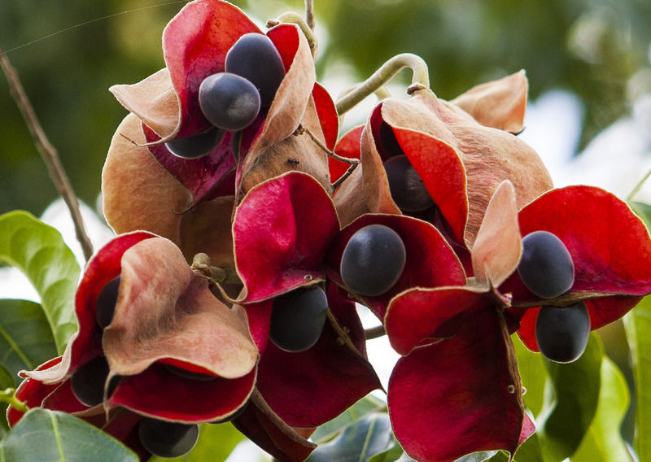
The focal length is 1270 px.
A ruler laid along the black seed seen at [257, 64] would read about 1.2 cm.
The estimated distance from the black seed seen at [257, 64] to the curved stalk seen at [386, 77] is 4.2 cm.
